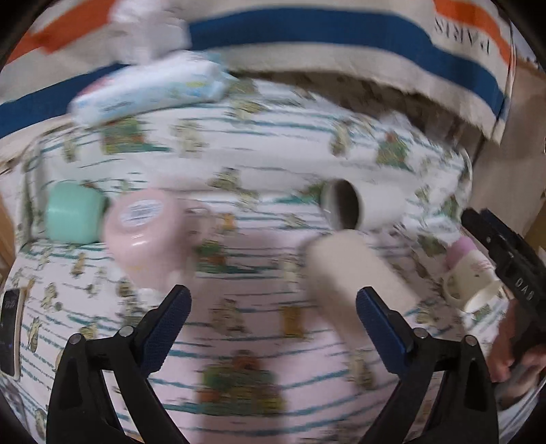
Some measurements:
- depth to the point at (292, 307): 20.5cm.
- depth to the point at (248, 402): 13.0cm.
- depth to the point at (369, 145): 26.5cm.
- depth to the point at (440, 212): 40.8cm.
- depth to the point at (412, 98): 35.9cm.
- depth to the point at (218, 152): 23.8cm.
